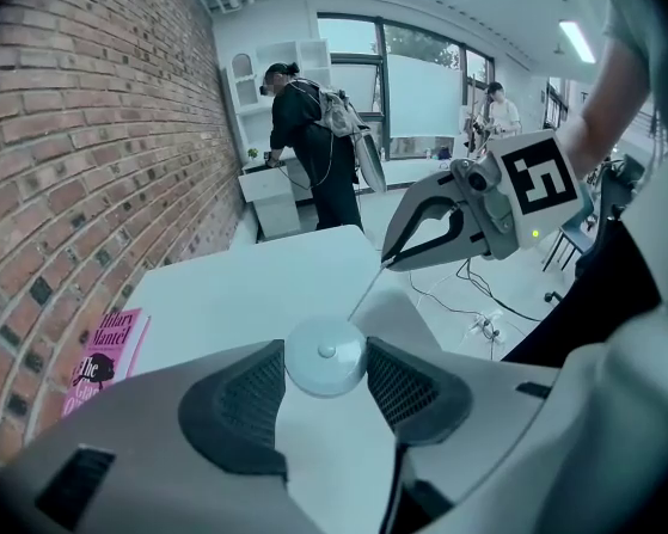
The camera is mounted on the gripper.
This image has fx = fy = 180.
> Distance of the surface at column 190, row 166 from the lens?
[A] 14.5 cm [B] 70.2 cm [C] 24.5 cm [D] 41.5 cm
B
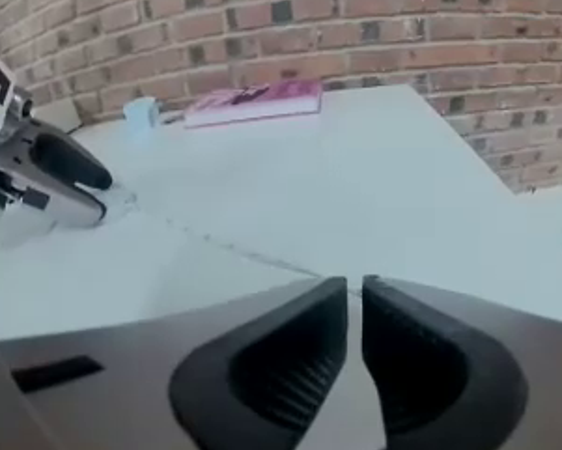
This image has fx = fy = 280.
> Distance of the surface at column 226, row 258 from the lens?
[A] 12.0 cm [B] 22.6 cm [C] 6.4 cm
B
